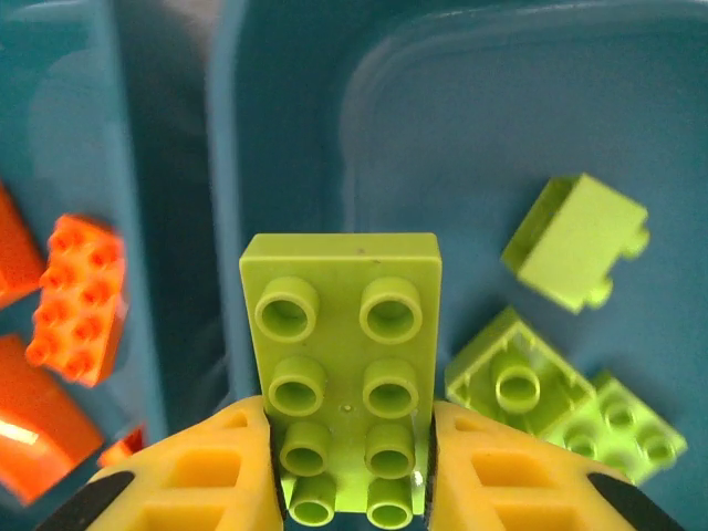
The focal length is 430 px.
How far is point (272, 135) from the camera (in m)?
0.108
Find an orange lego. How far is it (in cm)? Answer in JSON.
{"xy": [80, 315], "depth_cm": 17.1}
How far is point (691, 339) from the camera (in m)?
0.141
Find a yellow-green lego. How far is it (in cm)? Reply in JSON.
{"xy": [343, 306], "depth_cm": 7.2}
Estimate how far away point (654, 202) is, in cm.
13.6
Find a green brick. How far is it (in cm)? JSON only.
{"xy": [507, 375], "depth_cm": 13.2}
